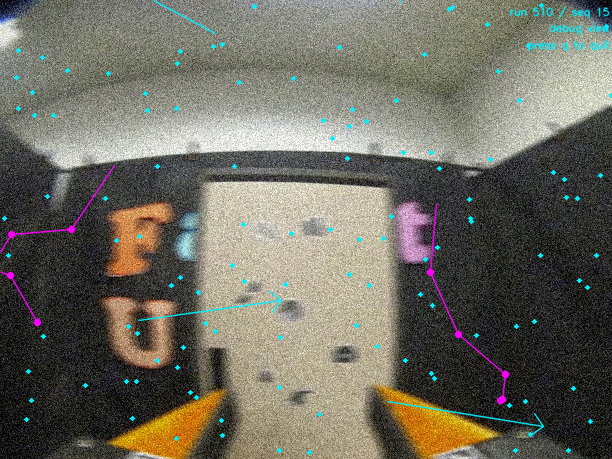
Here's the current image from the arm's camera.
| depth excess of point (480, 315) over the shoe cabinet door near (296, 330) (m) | 0.56 |
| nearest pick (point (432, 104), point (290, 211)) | point (290, 211) |
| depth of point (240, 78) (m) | 1.64 |
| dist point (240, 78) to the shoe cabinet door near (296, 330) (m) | 1.83 |
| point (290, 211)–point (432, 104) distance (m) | 2.01 |
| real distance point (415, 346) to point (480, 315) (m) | 0.35 |
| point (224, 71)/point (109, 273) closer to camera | point (109, 273) |
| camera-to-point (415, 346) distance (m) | 0.97 |
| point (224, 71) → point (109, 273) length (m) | 1.62 |
